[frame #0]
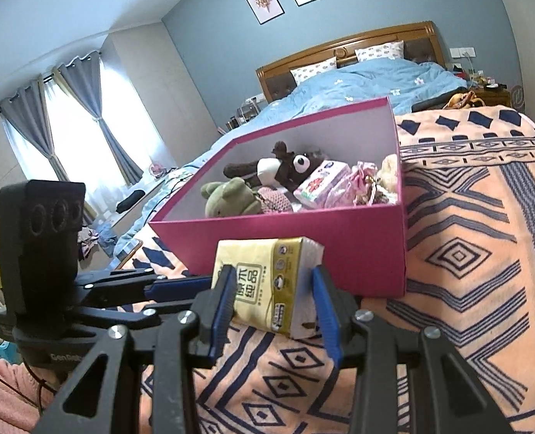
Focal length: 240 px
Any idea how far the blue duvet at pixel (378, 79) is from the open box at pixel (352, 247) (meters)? It comes to 1.60 meters.
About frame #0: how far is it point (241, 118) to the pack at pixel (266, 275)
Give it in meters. Just about 2.64 meters.
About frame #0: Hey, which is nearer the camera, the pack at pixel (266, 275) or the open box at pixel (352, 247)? The pack is closer.
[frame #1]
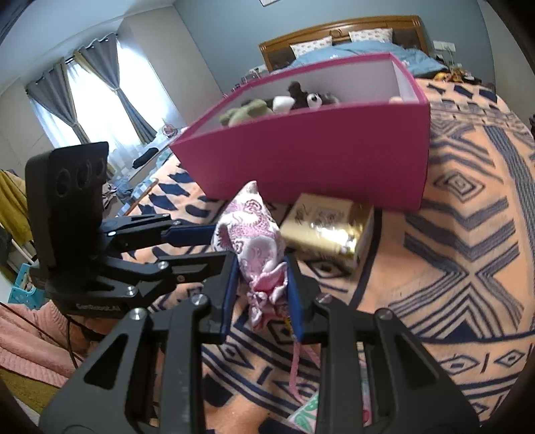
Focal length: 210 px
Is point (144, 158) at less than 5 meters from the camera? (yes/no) Yes.
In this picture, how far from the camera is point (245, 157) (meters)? 0.20 meters from the camera.
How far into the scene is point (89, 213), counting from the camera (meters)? Estimated at 0.13 meters.
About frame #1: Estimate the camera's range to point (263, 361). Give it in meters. Depth: 0.12 meters.
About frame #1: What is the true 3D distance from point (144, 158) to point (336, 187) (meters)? That's roughly 2.46 meters.
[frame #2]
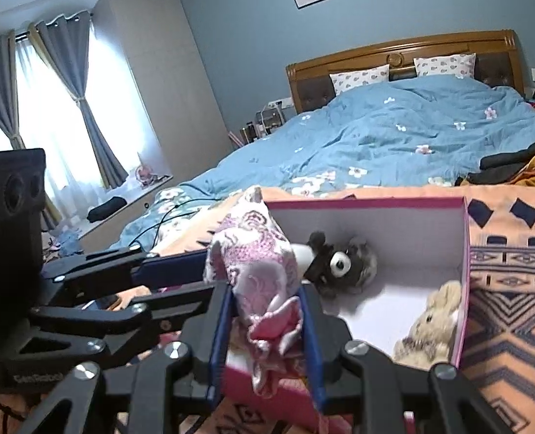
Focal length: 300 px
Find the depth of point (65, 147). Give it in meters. Point (65, 147) sits about 2.10 meters away.
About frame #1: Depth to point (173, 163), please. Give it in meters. 0.56 meters from the camera.
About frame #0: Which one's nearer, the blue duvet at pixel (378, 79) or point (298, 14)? The nearer one is the blue duvet at pixel (378, 79).
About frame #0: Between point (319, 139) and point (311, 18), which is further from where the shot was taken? Point (311, 18) is the farther one.
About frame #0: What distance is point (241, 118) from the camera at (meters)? That's 2.49 meters.
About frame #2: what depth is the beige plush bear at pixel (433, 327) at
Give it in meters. 0.23 meters or so.
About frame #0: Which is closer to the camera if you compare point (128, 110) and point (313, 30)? I'd say point (313, 30).
